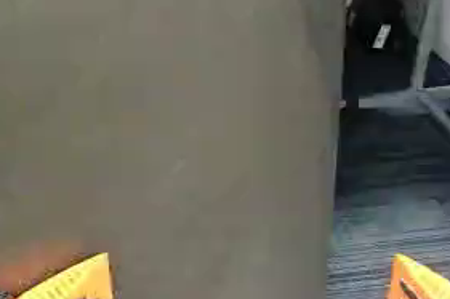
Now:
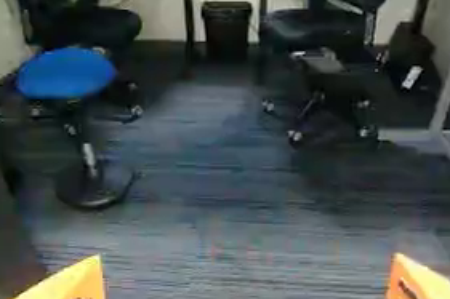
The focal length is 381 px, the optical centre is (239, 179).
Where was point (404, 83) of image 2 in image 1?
[375, 44]
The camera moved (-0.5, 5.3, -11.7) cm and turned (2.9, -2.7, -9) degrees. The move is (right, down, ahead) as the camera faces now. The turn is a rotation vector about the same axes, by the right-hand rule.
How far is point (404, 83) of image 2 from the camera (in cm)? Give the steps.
Match in image 1: (375, 44)
Lens distortion: small
Without the rotation = (375, 44) rotated by (-2.9, 2.7, 9) degrees = (411, 87)
Shift in x = 411 - 404 = 7 px, too small to triangulate
Depth ~ 243.6 cm
